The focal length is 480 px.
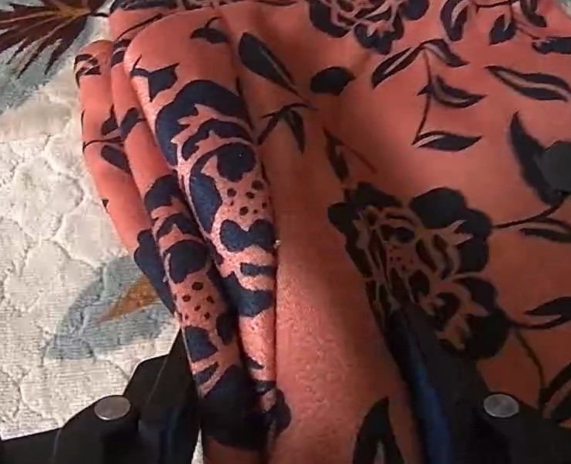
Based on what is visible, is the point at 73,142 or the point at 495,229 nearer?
the point at 495,229

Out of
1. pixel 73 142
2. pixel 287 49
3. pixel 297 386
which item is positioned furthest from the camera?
pixel 73 142

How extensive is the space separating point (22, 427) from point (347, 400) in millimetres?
127

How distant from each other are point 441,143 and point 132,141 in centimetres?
10.5

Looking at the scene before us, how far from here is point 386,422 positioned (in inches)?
3.46

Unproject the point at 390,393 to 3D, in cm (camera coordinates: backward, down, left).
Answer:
(-9.2, 3.4, -2.1)

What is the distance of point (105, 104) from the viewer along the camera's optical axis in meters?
0.159

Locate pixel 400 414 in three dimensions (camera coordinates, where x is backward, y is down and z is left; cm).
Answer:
(-9.1, 3.8, -2.3)

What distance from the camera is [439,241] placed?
0.480 feet

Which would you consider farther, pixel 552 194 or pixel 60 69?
pixel 60 69

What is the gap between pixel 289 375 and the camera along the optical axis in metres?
0.091

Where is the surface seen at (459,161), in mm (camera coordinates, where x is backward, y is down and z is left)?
(-158, -24, -61)

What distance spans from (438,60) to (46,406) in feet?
0.663

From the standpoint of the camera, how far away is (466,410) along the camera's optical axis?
0.260 feet

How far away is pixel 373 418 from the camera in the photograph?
0.087 meters

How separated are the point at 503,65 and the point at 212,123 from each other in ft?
0.426

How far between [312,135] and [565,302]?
9.6 centimetres

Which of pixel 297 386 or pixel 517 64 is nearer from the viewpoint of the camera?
pixel 297 386

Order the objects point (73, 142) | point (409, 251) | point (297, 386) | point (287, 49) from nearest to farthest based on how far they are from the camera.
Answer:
point (297, 386)
point (409, 251)
point (287, 49)
point (73, 142)

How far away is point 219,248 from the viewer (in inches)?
4.21

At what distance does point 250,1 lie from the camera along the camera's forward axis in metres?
0.173

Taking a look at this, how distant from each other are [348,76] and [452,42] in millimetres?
53

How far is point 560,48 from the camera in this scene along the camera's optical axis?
17.5 cm
